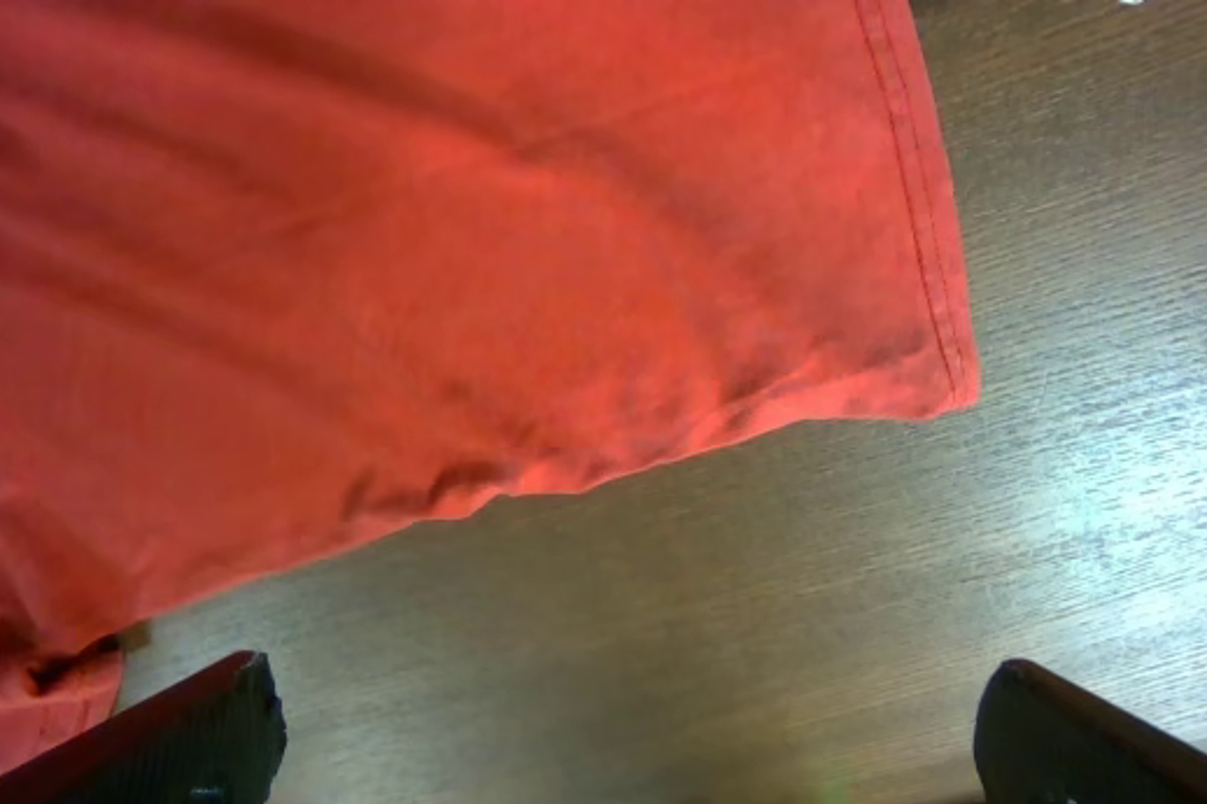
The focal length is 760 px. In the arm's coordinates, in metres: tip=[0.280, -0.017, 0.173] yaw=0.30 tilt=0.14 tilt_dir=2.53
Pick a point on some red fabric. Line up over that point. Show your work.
Red fabric: pixel (360, 264)
Spot straight below the gripper: (678, 355)
Gap right in the picture ≈ -0.115 m
Gap up in the picture ≈ 0.031 m
Picture right, in the arm's axes = (cos(yaw), sin(yaw)) = (cos(0.30), sin(0.30)) = (0.955, 0.296)
Picture up, in the arm's axes = (-sin(yaw), cos(yaw)) = (-0.296, 0.955)
Move = gap right × picture right + gap up × picture up = -0.115 × (0.955, 0.296) + 0.031 × (-0.296, 0.955) = (-0.119, -0.004) m
Target = tip + move = (0.280, -0.017) + (-0.119, -0.004) = (0.161, -0.021) m
Distance to move = √((-0.119)² + (-0.004)²) = 0.119 m
Lined up already (within 0.02 m)? 0.119 ≥ 0.02, so no
